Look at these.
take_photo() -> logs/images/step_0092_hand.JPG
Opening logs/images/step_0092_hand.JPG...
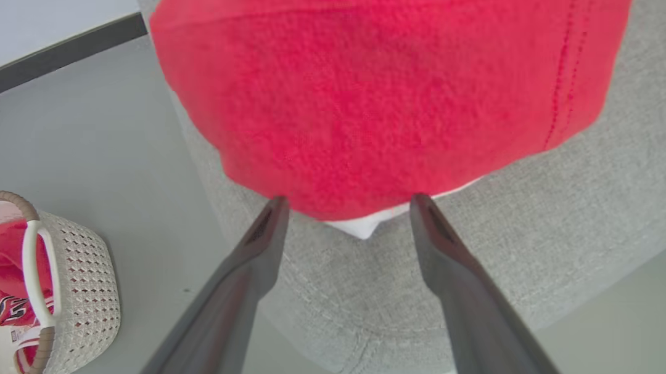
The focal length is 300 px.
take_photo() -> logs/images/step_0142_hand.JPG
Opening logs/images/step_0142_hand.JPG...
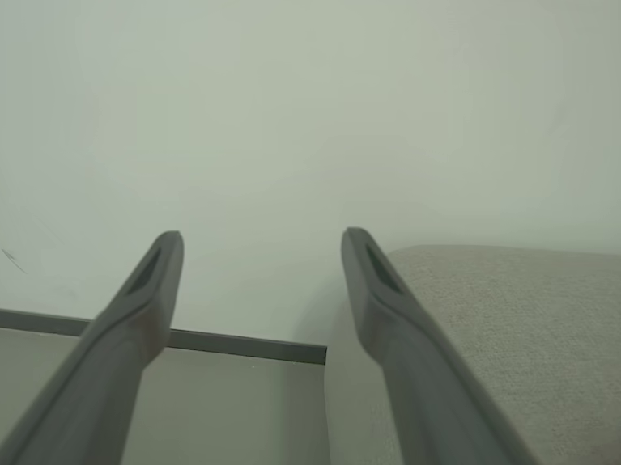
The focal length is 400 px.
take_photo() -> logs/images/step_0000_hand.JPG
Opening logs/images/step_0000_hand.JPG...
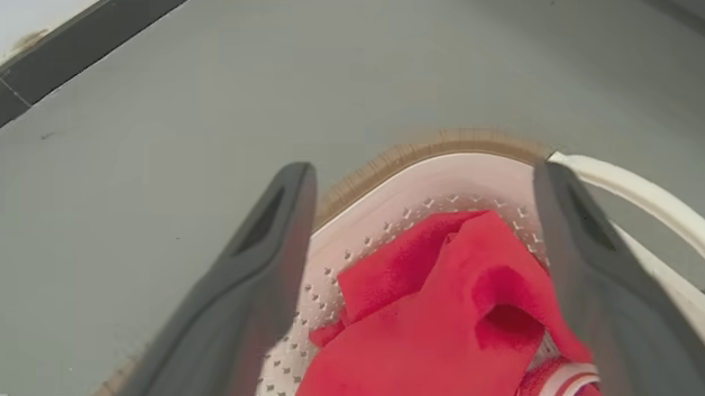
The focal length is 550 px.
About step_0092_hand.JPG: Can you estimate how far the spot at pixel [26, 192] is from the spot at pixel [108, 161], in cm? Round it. 14 centimeters.
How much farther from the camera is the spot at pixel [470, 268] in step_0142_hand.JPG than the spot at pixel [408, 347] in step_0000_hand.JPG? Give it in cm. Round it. 19 centimeters.
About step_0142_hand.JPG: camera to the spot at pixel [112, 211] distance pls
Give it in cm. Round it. 56 centimeters.
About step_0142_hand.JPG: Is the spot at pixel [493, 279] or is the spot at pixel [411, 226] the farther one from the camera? The spot at pixel [411, 226].
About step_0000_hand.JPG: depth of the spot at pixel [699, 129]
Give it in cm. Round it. 40 centimeters.
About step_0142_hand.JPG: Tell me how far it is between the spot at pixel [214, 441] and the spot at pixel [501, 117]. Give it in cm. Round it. 58 centimeters.
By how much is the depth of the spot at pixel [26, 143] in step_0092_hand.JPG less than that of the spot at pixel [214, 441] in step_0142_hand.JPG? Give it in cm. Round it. 13 centimeters.
